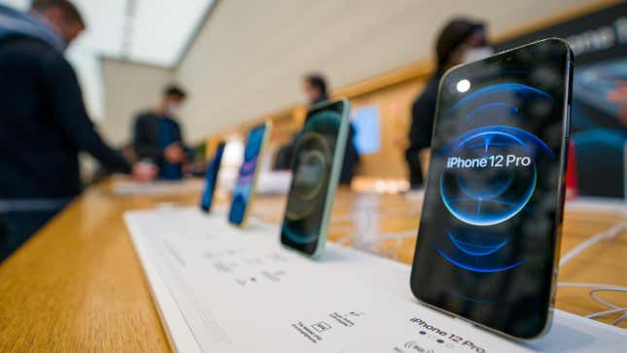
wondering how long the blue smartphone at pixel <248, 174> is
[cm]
13.8 centimeters.
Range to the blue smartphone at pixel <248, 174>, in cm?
Approximately 47.9 centimeters.
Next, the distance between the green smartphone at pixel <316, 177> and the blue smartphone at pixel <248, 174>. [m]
Looks like 0.160 meters.
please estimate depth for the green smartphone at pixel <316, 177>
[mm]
Somewhere near 346 millimeters.
